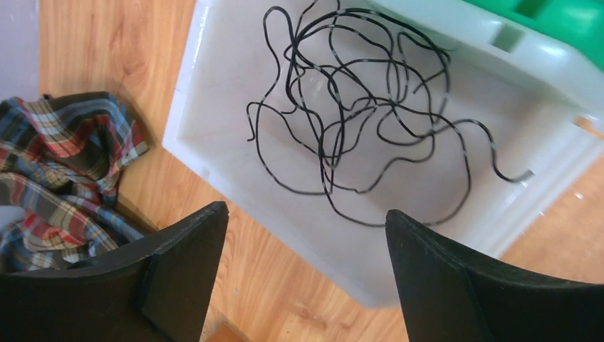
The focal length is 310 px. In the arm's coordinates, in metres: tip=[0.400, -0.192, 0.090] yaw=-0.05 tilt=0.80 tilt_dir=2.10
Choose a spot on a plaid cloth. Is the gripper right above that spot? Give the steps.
Plaid cloth: pixel (72, 140)
Spot straight below the gripper: (355, 183)
Error right in the image ≈ -0.264 m
Error up in the image ≈ 0.014 m
Image right, in the arm's axes = (cos(yaw), sin(yaw)) = (cos(-0.05), sin(-0.05)) = (0.999, -0.050)
Image up, in the arm's axes = (-sin(yaw), cos(yaw)) = (0.050, 0.999)
Move = error right × image right + error up × image up = -0.264 × (0.999, -0.050) + 0.014 × (0.050, 0.999) = (-0.263, 0.027) m
New position = tip + move = (0.400, -0.192) + (-0.263, 0.027) = (0.137, -0.165) m
Length of the move = √((-0.263)² + 0.027²) = 0.264 m
Lined up (within 0.02 m)? 0.264 ≥ 0.02, so no
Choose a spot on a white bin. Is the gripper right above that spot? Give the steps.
White bin: pixel (227, 68)
Spot straight below the gripper: (355, 183)
Error right in the image ≈ -0.059 m
Error up in the image ≈ 0.070 m
Image right, in the arm's axes = (cos(yaw), sin(yaw)) = (cos(-0.05), sin(-0.05)) = (0.999, -0.050)
Image up, in the arm's axes = (-sin(yaw), cos(yaw)) = (0.050, 0.999)
Move = error right × image right + error up × image up = -0.059 × (0.999, -0.050) + 0.070 × (0.050, 0.999) = (-0.055, 0.073) m
New position = tip + move = (0.400, -0.192) + (-0.055, 0.073) = (0.345, -0.119) m
Length of the move = √((-0.055)² + 0.073²) = 0.091 m
Lined up (within 0.02 m)? 0.091 ≥ 0.02, so no
